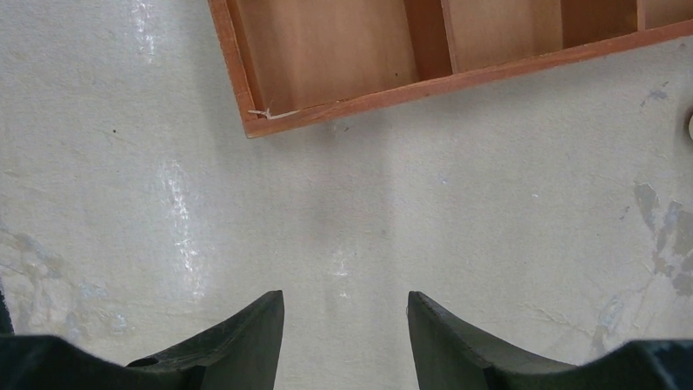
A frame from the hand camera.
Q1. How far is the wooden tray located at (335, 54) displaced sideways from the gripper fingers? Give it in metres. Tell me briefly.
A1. Roughly 0.004 meters left.

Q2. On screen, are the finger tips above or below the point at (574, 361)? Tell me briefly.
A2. The finger tips appear above the point at (574, 361) in the photo.

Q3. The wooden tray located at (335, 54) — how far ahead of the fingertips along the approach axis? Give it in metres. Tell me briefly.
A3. About 0.108 meters, forward only.

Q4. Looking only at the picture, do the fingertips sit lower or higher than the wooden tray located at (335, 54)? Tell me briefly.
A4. In the picture, the fingertips appear lower than the wooden tray located at (335, 54).

